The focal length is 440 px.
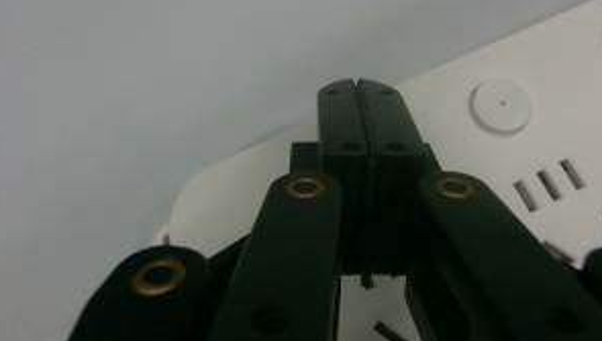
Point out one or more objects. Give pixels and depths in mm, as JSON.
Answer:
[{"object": "round button", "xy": [503, 105], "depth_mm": 108}]

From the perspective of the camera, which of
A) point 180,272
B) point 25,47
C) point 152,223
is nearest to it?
point 180,272

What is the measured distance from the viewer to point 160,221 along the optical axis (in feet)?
0.47

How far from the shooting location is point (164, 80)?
157 mm

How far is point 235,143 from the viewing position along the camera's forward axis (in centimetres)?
14.7

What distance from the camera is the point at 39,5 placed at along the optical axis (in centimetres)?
17.2

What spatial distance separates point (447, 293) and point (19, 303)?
0.433 feet

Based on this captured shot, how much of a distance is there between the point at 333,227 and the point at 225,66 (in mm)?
105

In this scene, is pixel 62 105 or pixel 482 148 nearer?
pixel 482 148

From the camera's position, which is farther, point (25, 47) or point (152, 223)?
point (25, 47)

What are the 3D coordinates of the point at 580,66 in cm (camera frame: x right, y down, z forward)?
(7.3, -2.7, 10.9)

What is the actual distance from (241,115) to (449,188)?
0.294ft

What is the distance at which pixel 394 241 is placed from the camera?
0.08 m

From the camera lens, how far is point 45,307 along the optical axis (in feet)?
0.46

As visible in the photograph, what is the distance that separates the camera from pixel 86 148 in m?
0.15

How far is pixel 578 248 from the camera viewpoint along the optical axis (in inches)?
3.88

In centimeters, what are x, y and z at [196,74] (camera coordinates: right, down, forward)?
(-3.6, -3.4, 15.6)

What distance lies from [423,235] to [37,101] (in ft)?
0.48
